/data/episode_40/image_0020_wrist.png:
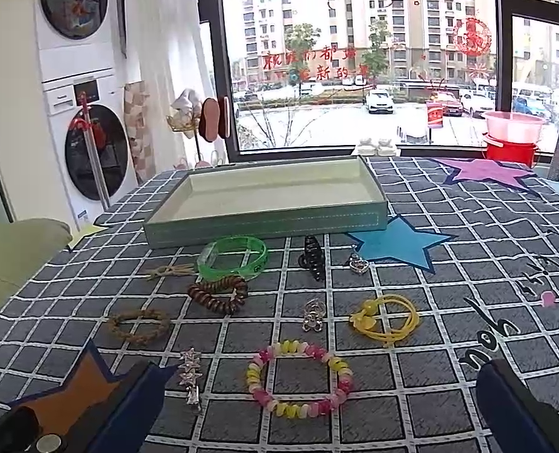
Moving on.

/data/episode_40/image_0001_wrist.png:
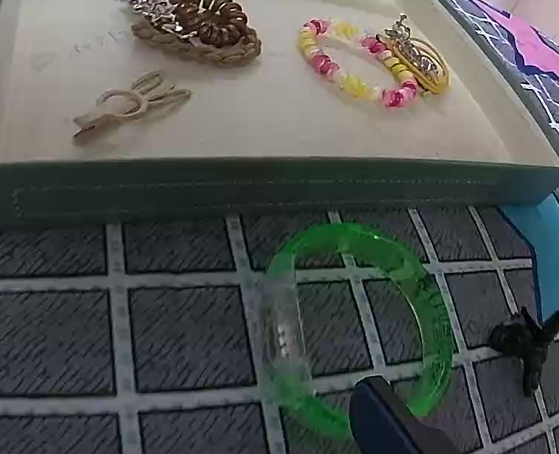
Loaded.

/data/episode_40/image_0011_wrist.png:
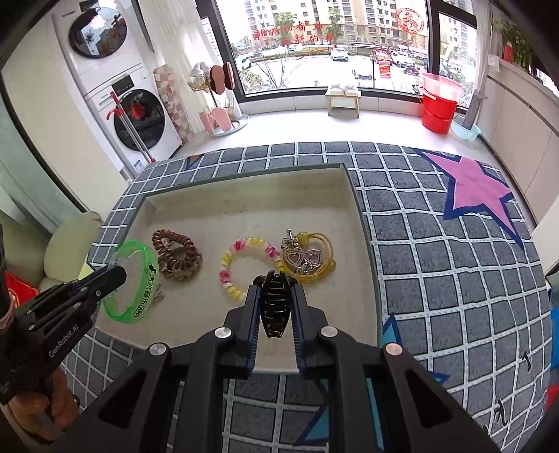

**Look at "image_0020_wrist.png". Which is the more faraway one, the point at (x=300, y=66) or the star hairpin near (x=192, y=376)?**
point at (x=300, y=66)

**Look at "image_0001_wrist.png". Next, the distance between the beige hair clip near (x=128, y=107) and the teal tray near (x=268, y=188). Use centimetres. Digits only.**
6.8

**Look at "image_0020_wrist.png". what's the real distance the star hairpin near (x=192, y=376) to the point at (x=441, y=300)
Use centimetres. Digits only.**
20.8

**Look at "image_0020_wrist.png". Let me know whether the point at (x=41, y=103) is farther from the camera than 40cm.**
yep

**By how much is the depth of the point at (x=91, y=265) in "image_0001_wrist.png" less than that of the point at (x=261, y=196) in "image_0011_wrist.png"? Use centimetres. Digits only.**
12.2

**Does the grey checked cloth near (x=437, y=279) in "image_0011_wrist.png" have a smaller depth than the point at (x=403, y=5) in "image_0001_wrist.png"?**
yep

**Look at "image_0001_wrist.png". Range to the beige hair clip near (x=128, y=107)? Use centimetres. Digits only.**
17.0

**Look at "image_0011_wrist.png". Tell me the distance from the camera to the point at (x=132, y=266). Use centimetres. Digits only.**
16.1

